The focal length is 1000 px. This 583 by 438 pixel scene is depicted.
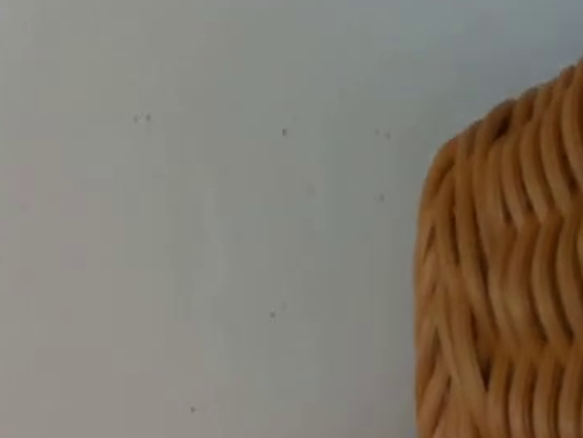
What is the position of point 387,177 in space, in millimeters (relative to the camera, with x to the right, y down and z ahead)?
(23, -10, 236)

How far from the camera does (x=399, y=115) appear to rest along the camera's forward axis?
0.239 meters

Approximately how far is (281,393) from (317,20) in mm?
85

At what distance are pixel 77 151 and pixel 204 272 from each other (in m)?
0.036

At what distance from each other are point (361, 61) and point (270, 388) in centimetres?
7.9

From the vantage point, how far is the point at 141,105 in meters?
0.208

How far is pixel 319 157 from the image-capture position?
0.745 ft

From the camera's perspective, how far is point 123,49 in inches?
8.16

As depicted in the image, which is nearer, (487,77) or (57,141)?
(57,141)

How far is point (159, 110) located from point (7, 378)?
0.200 ft

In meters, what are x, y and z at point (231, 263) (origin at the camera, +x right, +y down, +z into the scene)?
(-0.013, 0.010, 0.214)

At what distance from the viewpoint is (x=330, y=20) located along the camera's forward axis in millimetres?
232

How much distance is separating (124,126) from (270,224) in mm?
38

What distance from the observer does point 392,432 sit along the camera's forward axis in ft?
0.756

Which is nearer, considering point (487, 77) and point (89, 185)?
point (89, 185)

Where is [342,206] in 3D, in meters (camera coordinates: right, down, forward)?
(0.012, -0.003, 0.229)

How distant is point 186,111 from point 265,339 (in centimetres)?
5.1

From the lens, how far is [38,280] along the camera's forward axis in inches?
7.65

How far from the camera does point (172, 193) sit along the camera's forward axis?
20.9 cm

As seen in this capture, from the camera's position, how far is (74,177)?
200mm
